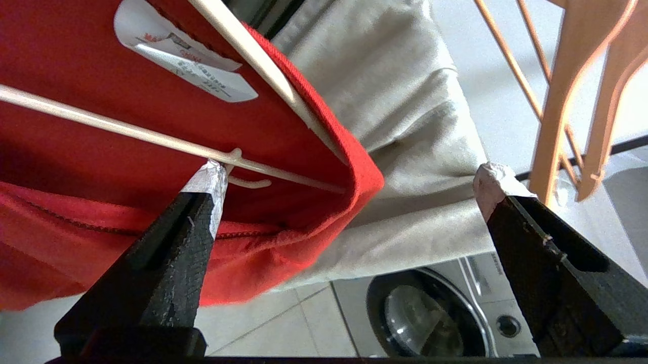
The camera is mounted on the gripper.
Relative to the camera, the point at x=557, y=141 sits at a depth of 25.7 cm.
